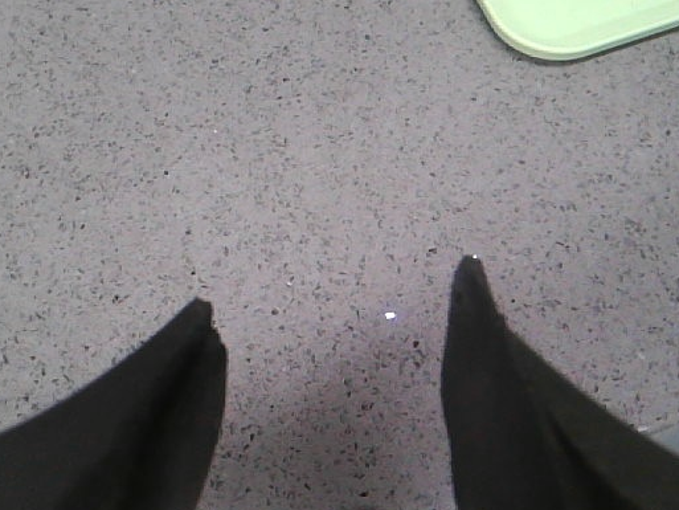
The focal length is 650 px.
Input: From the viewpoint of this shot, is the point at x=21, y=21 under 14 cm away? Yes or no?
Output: no
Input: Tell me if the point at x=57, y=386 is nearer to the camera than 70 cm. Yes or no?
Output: yes
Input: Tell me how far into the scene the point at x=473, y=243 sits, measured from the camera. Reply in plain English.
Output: Roughly 28.0 cm.
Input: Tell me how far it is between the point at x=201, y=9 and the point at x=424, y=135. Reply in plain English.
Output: I get 13.9 cm.
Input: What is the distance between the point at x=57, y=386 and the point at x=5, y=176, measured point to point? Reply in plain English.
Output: Straight line: 10.5 cm.
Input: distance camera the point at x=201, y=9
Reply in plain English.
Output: Its depth is about 33.5 cm.
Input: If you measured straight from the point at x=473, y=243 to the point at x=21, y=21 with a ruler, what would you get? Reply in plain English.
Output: 26.1 cm
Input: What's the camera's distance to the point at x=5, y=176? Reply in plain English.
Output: It's roughly 30.4 cm from the lens.
